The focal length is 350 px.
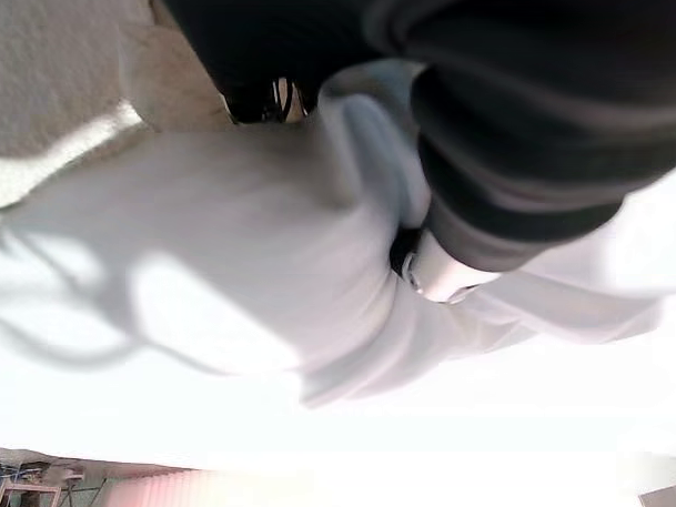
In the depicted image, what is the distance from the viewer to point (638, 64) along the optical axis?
98 millimetres

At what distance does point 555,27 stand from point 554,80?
0.186ft

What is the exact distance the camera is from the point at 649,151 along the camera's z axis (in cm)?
7.4

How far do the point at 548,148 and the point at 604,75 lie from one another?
0.149ft

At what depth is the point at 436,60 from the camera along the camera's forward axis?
0.241 ft

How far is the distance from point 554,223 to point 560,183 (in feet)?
0.085

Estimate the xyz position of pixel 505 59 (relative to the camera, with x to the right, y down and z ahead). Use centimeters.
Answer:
(2.9, -3.4, 6.3)

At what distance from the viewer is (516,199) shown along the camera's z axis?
10.0cm

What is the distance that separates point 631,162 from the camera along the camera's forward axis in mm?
76

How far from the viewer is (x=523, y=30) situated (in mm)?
57

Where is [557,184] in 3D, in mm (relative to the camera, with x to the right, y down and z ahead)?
(53, -16, 85)

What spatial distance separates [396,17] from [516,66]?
2.4cm

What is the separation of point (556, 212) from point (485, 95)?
0.048 meters

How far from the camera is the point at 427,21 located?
0.065m

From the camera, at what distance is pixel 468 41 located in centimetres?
6.4

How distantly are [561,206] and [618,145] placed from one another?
1.01 inches

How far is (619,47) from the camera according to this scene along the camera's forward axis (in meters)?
0.097

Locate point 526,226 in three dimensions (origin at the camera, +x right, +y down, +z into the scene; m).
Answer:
(0.058, -0.008, 0.108)
